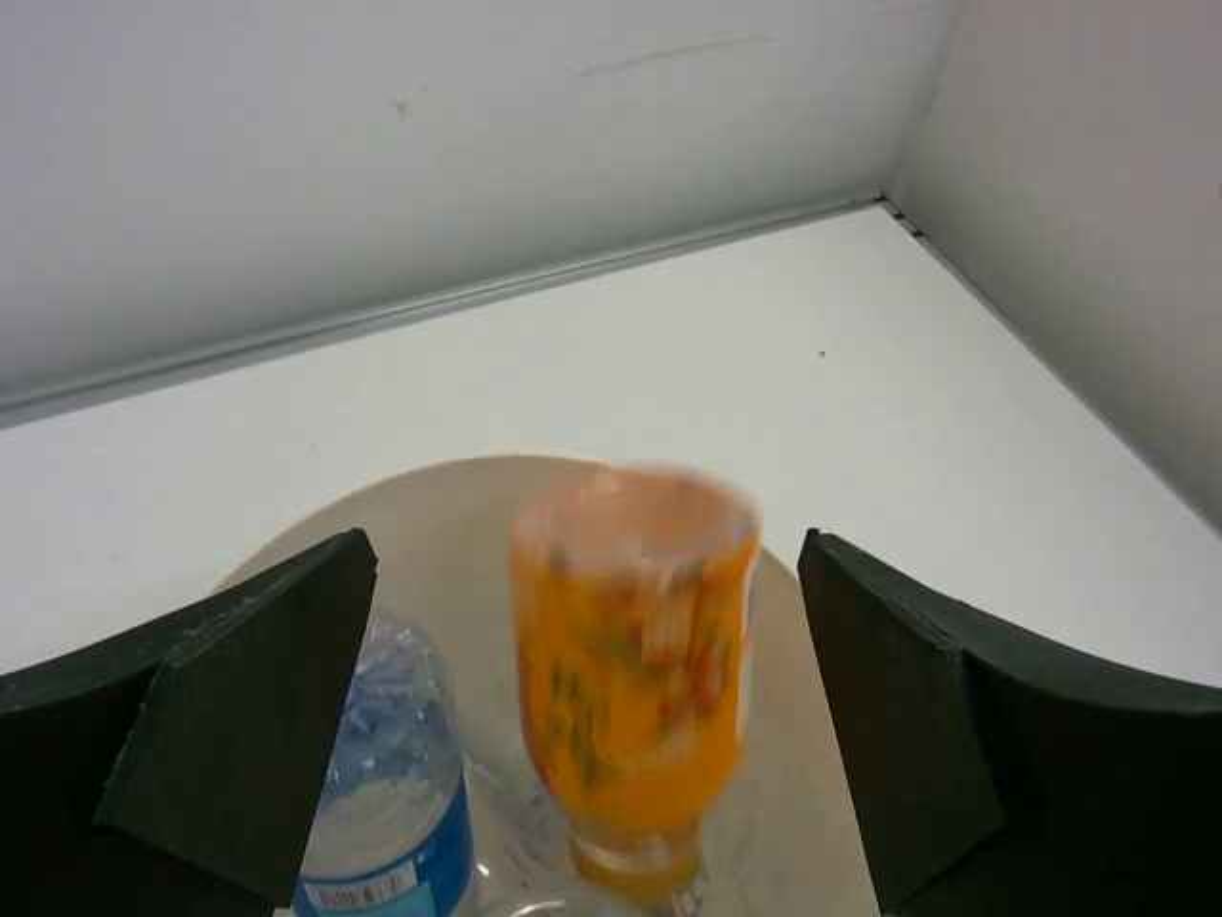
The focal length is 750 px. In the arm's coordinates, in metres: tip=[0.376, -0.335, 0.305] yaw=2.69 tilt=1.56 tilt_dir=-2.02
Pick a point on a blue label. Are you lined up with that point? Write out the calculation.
Blue label: pixel (445, 860)
Spot straight below the gripper: (545, 862)
Gap right in the image: about -0.034 m
Gap up in the image: about -0.030 m
Image right, in the arm's axes = (cos(yaw), sin(yaw)) = (cos(2.69), sin(2.69)) = (-0.900, 0.436)
Image up, in the arm's axes = (-sin(yaw), cos(yaw)) = (-0.436, -0.900)
Move = gap right * image right + gap up * image up = -0.034 * (-0.900, 0.436) + (-0.030) * (-0.436, -0.900) = (0.044, 0.012) m
Goal = tip + move = (0.376, -0.335) + (0.044, 0.012) = (0.420, -0.323) m
Length of the move = sqrt(0.044^2 + 0.012^2) = 0.046 m
Lined up (within 0.02 m)? 0.046 >= 0.02, so no
